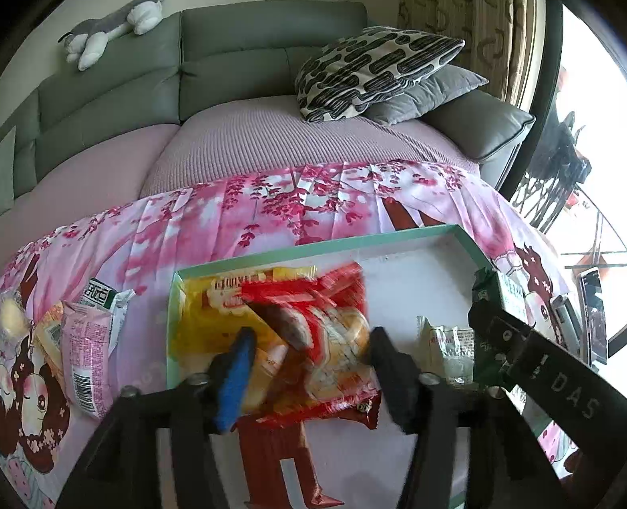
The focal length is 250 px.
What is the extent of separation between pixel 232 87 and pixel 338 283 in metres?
0.86

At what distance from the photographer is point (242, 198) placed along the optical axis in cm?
29.4

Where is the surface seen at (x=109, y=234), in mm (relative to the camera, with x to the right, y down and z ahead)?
(-274, -32, 246)

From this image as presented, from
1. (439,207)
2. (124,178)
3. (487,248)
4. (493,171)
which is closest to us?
(487,248)

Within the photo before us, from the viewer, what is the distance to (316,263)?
0.22m

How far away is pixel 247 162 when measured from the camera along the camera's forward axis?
37.0 centimetres

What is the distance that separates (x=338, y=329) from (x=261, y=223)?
18.3cm

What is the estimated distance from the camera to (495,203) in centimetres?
33.5

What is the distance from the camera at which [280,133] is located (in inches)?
16.90

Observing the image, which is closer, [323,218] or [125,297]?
[125,297]

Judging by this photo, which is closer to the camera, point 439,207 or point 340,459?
point 340,459

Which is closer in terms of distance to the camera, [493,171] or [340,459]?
[340,459]

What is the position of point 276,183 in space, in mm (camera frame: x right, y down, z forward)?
(-50, -96, 321)

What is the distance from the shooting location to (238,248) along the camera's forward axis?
241mm

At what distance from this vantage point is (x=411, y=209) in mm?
299

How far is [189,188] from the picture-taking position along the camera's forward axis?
32.4 cm

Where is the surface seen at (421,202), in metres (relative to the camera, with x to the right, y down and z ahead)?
(0.149, -0.073, 0.313)

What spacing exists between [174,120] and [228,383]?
948 mm

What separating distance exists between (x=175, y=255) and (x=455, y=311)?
0.28m

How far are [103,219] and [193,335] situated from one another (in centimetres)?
28.6

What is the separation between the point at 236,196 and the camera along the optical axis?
29.7 centimetres

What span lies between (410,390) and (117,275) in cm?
28.6

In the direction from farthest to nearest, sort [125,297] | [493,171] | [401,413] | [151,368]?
[493,171] → [125,297] → [151,368] → [401,413]
